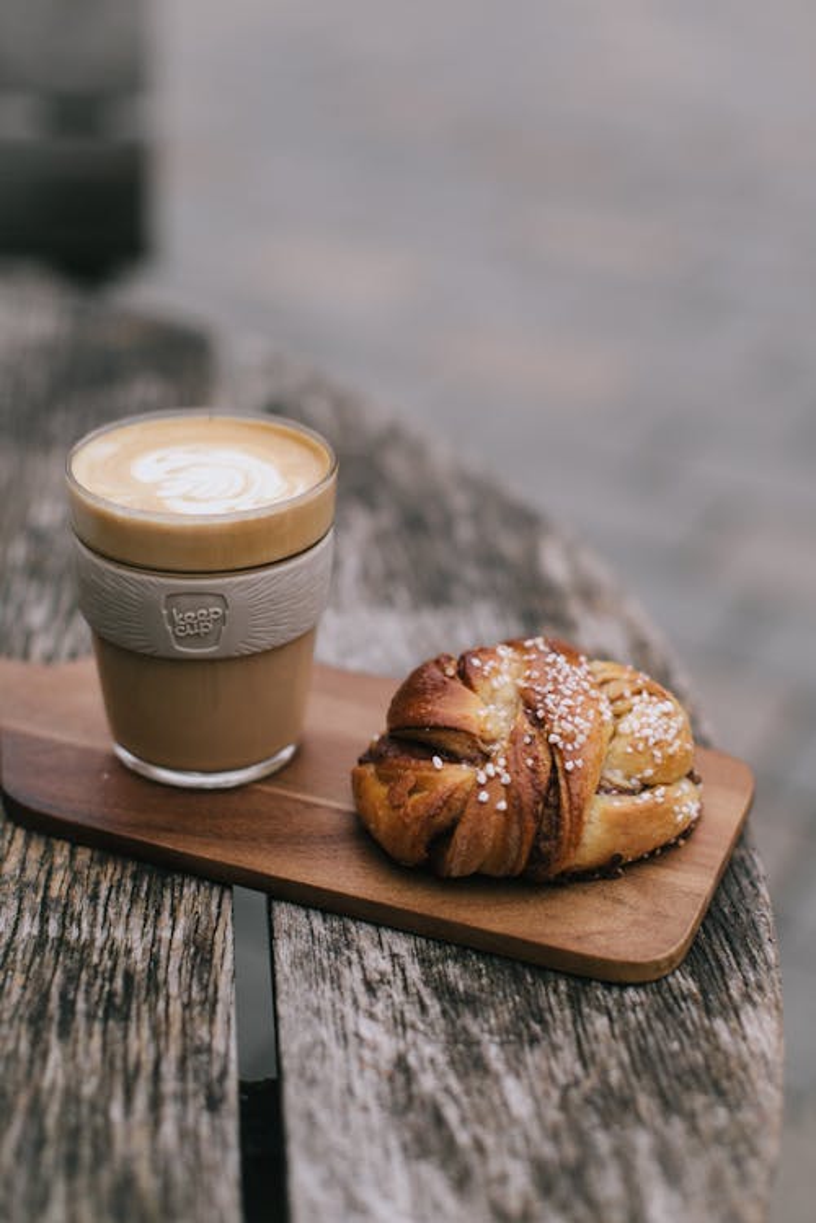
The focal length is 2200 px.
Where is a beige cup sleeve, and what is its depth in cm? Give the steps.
Pixel: (203, 605)
Opposite edges: (82, 609), (327, 599)
Apparent span = √((327 - 82)² + (609 - 599)²) = 245 px
True span ≈ 7.6 cm
Depth = focal length · true span / apparent span = 2200 · 7.6 / 245 = 68.2 cm
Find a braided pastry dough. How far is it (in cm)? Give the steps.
Pixel: (529, 765)
Opposite edges: (353, 772), (692, 759)
Apparent span = √((692 - 353)² + (772 - 759)²) = 339 px
True span ≈ 10.3 cm
Depth = focal length · true span / apparent span = 2200 · 10.3 / 339 = 66.8 cm
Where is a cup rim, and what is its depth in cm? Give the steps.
Pixel: (203, 517)
Opposite edges: (66, 475), (337, 465)
Apparent span = √((337 - 66)² + (475 - 465)²) = 271 px
True span ≈ 8.4 cm
Depth = focal length · true span / apparent span = 2200 · 8.4 / 271 = 68.2 cm
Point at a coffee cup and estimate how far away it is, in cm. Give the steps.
Pixel: (204, 586)
Opposite edges: (201, 410), (208, 788)
Apparent span = √((208 - 201)² + (788 - 410)²) = 378 px
True span ≈ 12.0 cm
Depth = focal length · true span / apparent span = 2200 · 12.0 / 378 = 69.8 cm
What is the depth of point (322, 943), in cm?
65.5
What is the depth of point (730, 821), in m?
0.699
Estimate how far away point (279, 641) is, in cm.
70.0
